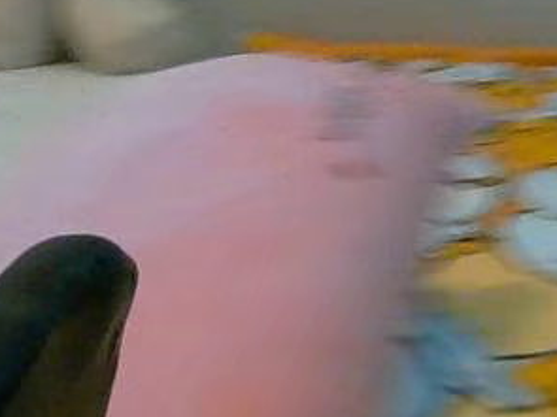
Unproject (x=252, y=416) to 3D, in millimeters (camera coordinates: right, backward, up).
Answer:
(-7, -211, -57)

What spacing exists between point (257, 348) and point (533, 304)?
33.6 cm

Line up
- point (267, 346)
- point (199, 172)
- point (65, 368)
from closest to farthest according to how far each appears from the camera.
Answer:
point (65, 368) < point (267, 346) < point (199, 172)

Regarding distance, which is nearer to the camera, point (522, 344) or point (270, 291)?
point (270, 291)

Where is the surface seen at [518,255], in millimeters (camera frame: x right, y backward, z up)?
(186, -586, -37)

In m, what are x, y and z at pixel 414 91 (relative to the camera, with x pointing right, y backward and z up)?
(0.070, -0.394, 0.061)

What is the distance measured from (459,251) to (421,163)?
26.8 cm

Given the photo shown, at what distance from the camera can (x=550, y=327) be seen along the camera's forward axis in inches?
18.80

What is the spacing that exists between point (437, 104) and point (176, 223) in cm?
18.5

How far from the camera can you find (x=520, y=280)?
1.799ft

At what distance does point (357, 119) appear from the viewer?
34.7 centimetres

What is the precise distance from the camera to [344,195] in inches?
11.78

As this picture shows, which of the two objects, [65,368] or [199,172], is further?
[199,172]

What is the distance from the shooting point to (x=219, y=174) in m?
0.30

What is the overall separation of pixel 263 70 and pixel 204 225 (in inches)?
5.58

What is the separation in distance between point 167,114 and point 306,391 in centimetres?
16.5

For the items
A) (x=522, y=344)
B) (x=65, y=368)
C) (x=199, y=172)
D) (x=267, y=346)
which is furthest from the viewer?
(x=522, y=344)

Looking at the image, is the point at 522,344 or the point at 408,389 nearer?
the point at 408,389

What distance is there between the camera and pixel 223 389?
0.21 metres

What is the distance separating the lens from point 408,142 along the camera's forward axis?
35.3cm

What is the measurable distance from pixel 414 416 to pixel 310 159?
115 mm

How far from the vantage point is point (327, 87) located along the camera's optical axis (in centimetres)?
37.1

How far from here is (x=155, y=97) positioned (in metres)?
0.37
